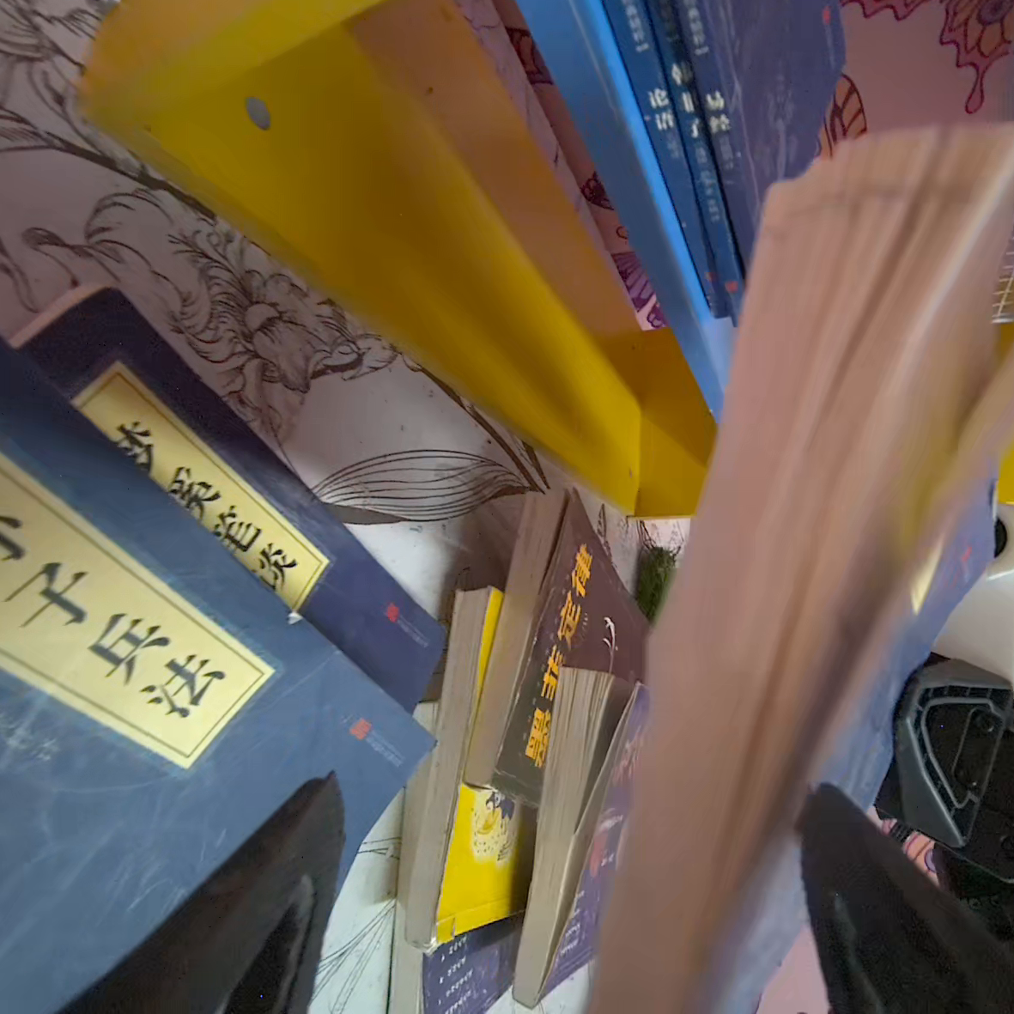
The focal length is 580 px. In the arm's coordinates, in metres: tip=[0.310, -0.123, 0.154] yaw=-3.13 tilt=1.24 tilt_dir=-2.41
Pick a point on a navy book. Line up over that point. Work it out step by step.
Navy book: at (60, 707)
Spot straight below the gripper: (124, 756)
Gap right in the image ≈ -0.015 m
Gap up in the image ≈ 0.012 m
Image right, in the arm's axes = (cos(yaw), sin(yaw)) = (cos(-3.13), sin(-3.13)) = (-1.000, -0.012)
Image up, in the arm's axes = (-sin(yaw), cos(yaw)) = (0.012, -1.000)
Move = gap right · image right + gap up · image up = -0.015 · (-1.000, -0.012) + 0.012 · (0.012, -1.000) = (0.015, -0.012) m
New position = tip + move = (0.310, -0.123) + (0.015, -0.012) = (0.325, -0.135) m
Length of the move = √(0.015² + (-0.012)²) = 0.019 m
Lined up before the move (within 0.02 m)? 0.019 < 0.02, so yes
